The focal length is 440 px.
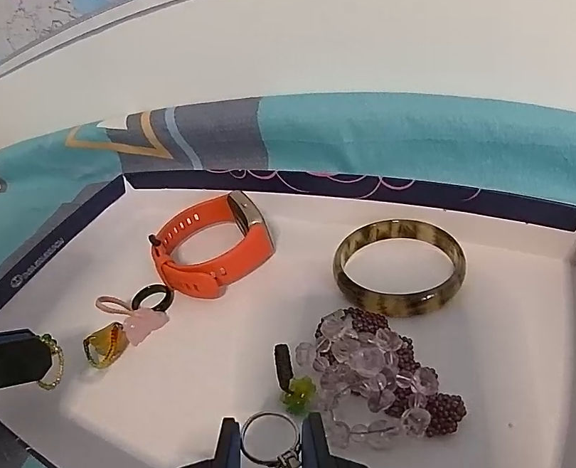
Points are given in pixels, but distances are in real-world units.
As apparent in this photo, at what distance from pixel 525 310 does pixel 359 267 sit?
81 mm

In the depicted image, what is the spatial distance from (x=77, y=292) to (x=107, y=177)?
8.39 inches

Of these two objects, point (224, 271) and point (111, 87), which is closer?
point (224, 271)

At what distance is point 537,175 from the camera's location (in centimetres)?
25.1

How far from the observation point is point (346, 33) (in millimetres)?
281

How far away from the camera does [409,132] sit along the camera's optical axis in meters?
0.280

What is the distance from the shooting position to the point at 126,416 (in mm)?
160

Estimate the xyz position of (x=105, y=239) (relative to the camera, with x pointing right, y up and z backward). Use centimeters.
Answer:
(-12.5, 0.0, -28.3)

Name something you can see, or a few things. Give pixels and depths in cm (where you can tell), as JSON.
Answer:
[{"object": "small silver ring", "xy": [268, 439]}, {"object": "brown striped bangle", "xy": [400, 269]}, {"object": "shallow white tray", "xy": [574, 251], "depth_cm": 17.8}, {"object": "small green charm", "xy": [300, 390], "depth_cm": 14.2}]

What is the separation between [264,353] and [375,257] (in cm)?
7.4

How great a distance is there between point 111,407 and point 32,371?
1.52 inches

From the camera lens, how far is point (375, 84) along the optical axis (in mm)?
294

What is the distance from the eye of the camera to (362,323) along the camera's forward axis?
16.8 centimetres

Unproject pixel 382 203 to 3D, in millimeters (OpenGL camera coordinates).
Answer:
(49, 16, -222)

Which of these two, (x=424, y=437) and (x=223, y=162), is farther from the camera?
(x=223, y=162)

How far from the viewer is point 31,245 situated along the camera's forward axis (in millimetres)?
311

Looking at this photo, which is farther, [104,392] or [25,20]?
[25,20]

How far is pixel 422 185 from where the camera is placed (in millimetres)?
207
